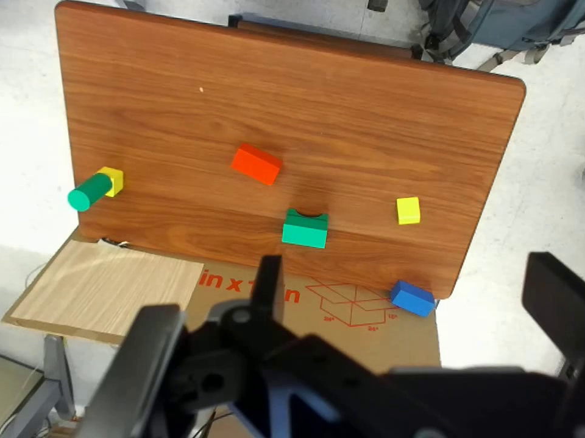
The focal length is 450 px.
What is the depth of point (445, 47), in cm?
99.9
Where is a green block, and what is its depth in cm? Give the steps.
Position in the image: (304, 230)
Opposite edges: (283, 225), (326, 231)
Size in pixels = sqrt((326 - 283)^2 + (231 - 225)^2) = 43 px
Physical size ≈ 5.9 cm
Distance from the camera = focal length * physical size / size in pixels = 450 * 5.9 / 43 = 61.7 cm
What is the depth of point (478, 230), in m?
1.44
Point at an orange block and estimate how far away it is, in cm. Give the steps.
Position in the image: (256, 163)
Opposite edges: (236, 153), (277, 174)
Size in pixels = sqrt((277 - 236)^2 + (174 - 153)^2) = 46 px
Physical size ≈ 6.1 cm
Distance from the camera = focal length * physical size / size in pixels = 450 * 6.1 / 46 = 59.7 cm
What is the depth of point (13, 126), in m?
1.43
